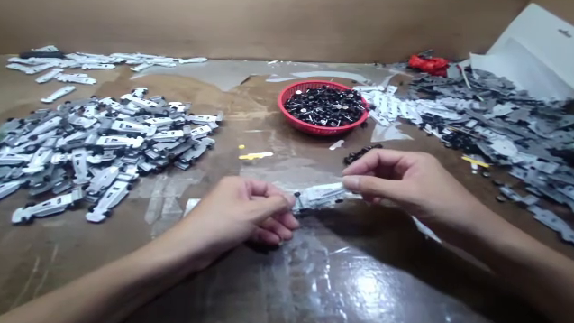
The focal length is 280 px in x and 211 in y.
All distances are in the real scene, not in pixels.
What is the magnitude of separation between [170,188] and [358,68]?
49.9cm

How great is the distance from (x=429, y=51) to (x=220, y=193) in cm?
58.8

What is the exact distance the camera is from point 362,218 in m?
0.376

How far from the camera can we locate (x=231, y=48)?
0.546 metres

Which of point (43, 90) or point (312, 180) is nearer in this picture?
point (312, 180)

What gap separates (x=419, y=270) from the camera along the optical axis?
34.3cm

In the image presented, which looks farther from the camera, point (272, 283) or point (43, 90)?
point (43, 90)

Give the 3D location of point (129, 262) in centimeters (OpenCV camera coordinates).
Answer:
(-11.6, 9.3, 24.0)

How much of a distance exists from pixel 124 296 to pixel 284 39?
0.551 m

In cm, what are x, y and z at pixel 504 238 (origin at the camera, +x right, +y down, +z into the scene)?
(16.5, 7.1, 26.1)

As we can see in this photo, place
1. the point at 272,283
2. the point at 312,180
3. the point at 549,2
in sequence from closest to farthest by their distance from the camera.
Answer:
1. the point at 272,283
2. the point at 312,180
3. the point at 549,2

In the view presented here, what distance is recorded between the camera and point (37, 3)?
0.420 m

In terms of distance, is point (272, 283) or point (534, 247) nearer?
point (534, 247)

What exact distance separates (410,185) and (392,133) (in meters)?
0.215

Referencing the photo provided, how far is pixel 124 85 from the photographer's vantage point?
19.13 inches

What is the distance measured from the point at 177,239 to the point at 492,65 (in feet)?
2.307

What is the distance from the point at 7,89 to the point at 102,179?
0.357 metres

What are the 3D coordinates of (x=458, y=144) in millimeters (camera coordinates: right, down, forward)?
(261, -39, 461)

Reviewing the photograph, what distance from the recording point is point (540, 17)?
0.469 meters

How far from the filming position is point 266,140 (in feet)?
1.417

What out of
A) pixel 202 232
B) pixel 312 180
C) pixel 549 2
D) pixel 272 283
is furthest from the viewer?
pixel 549 2

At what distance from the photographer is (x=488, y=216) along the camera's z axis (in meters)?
0.268

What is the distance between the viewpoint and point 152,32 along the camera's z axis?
48.8 cm
